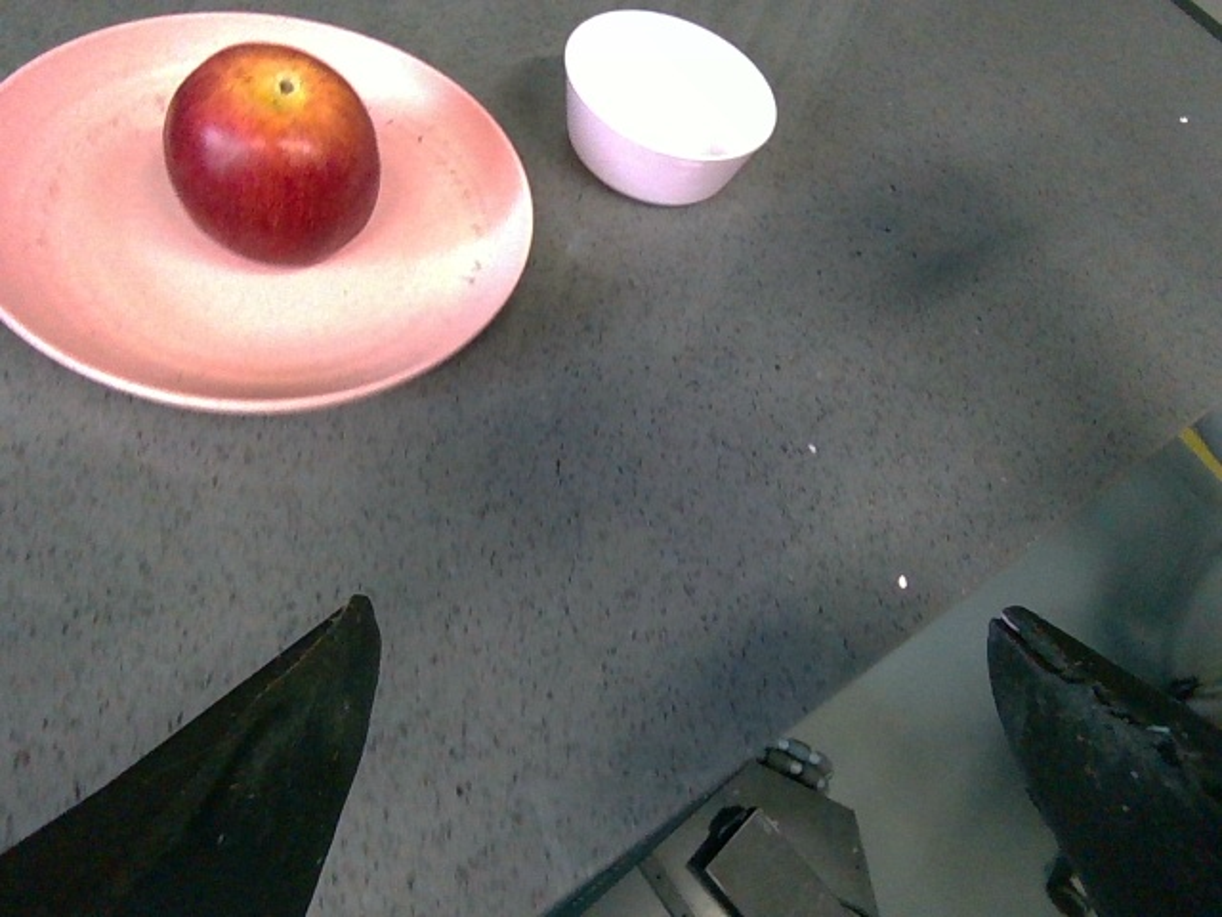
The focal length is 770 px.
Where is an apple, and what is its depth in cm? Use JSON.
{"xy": [270, 151], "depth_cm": 27.2}
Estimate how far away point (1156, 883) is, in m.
0.074
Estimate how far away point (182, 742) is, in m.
0.073
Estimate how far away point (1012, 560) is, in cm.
35.3
